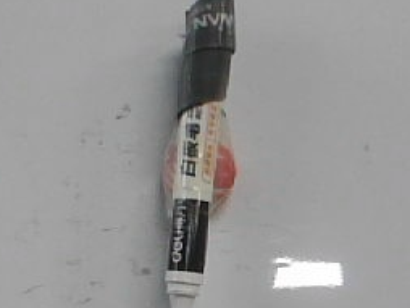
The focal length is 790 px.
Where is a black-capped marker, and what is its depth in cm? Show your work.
Position in the image: (197, 174)
Edges: (176, 171), (216, 175)
Size in pixels = sqrt((216 - 176)**2 + (175 - 171)**2) = 40 px
Real size ~ 1.6 cm
Depth = focal length * real size / size in pixels = 790 * 1.6 / 40 = 31.6 cm
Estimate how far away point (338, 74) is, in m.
0.332
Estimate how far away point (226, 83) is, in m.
0.313
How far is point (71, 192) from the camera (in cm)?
33.2
